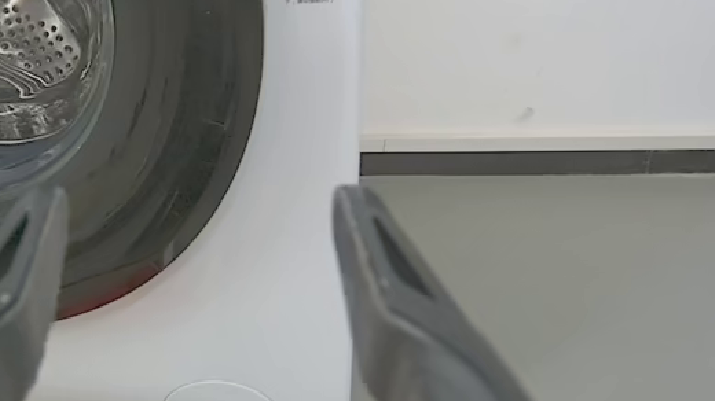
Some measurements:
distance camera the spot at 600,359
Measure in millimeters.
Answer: about 855 mm
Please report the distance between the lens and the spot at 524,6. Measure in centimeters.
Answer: about 104.3 cm
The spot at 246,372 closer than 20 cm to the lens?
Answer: no
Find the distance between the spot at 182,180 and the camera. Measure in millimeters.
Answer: about 435 mm
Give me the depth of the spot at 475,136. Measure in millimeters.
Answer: about 1138 mm
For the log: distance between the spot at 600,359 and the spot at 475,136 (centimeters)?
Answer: about 40.6 cm
